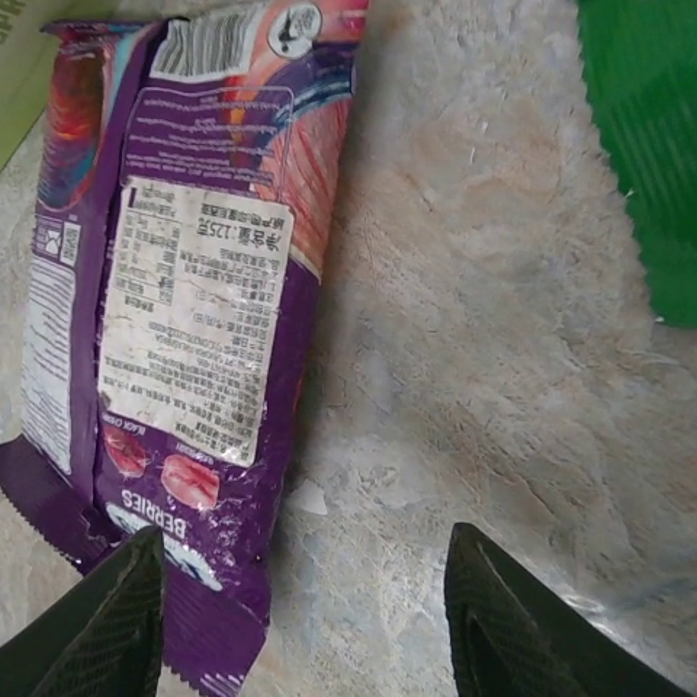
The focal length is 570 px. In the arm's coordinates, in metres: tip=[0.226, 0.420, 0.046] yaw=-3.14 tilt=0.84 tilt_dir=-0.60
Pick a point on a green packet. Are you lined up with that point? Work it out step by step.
Green packet: pixel (670, 66)
Going straight down, the gripper lands at: (418, 510)
Error right in the picture ≈ 0.046 m
Error up in the picture ≈ 0.076 m
Picture right, in the arm's axes = (cos(yaw), sin(yaw)) = (cos(-3.14), sin(-3.14)) = (-1.000, -0.002)
Picture up, in the arm's axes = (-sin(yaw), cos(yaw)) = (0.002, -1.000)
Move = error right × picture right + error up × picture up = 0.046 × (-1.000, -0.002) + 0.076 × (0.002, -1.000) = (-0.046, -0.076) m
Target = tip + move = (0.226, 0.420) + (-0.046, -0.076) = (0.180, 0.344) m
Length of the move = √((-0.046)² + (-0.076)²) = 0.089 m
Lined up (within 0.02 m)? 0.089 ≥ 0.02, so no
